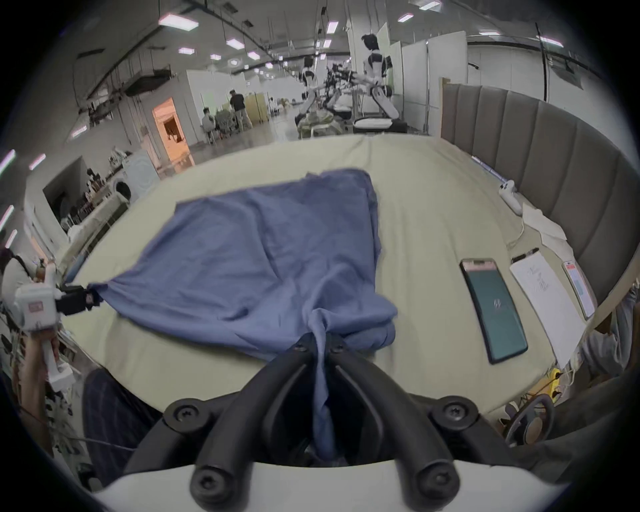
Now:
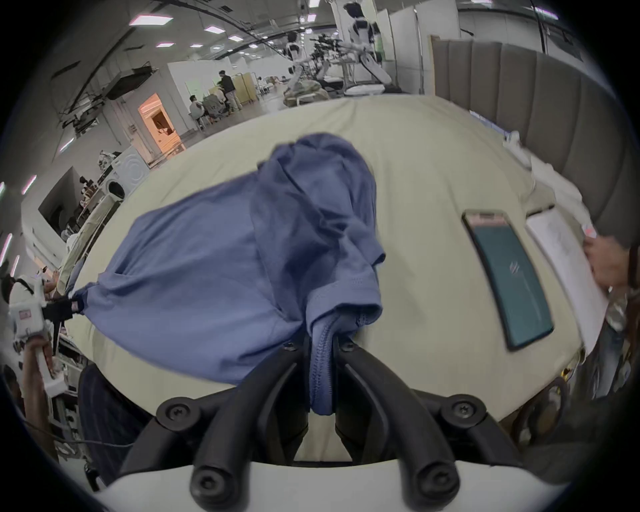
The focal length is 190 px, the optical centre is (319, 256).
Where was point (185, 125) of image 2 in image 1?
[196, 136]
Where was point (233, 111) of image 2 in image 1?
[243, 129]
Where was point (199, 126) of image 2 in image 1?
[209, 139]
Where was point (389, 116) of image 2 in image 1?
[401, 161]
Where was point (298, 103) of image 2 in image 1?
[312, 133]
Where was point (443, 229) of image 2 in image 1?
[444, 271]
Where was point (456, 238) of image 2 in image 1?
[453, 277]
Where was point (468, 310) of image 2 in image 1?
[461, 330]
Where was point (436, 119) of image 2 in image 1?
[441, 165]
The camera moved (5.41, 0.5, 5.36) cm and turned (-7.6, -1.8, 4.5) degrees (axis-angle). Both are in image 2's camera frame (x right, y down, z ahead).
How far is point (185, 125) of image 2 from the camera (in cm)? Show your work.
Same point in image 1: (196, 136)
Lens distortion: too large to triangulate
Estimated depth ≈ 461.2 cm
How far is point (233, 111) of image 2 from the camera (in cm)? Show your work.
Same point in image 1: (243, 129)
Lens distortion: too large to triangulate
Estimated depth ≈ 489.0 cm
